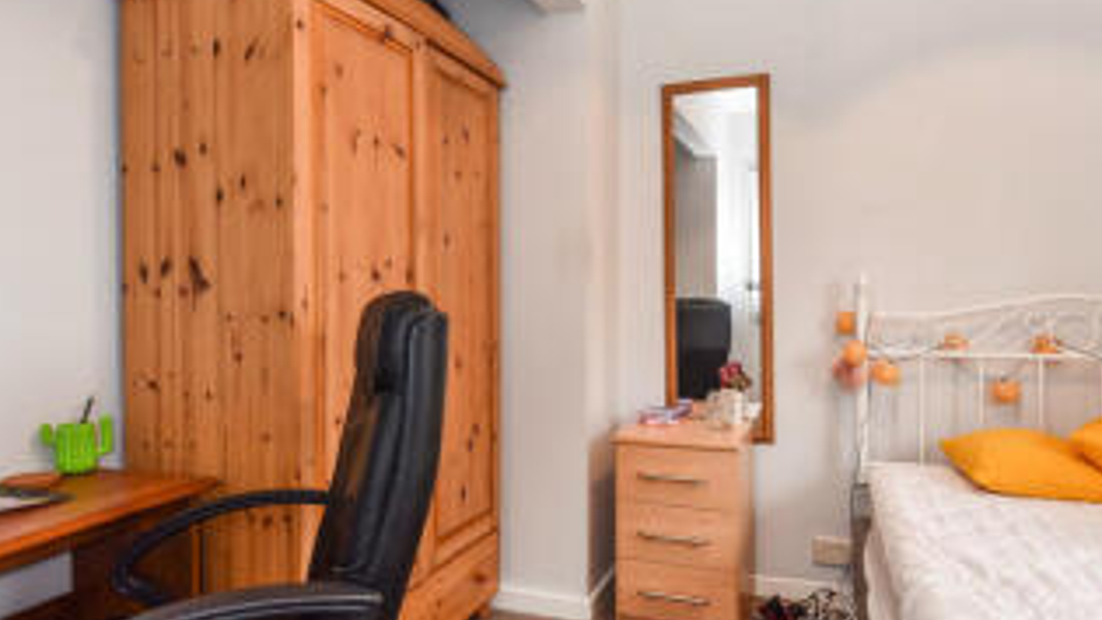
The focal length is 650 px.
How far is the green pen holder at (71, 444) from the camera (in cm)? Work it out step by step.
Edges: (37, 438), (115, 438)
Physical size ≈ 19.5 cm
Size in the image = 115 − 37 = 78 px
Distance = focal length × physical size / size in the image = 650 × 19.5 / 78 = 162.5 cm
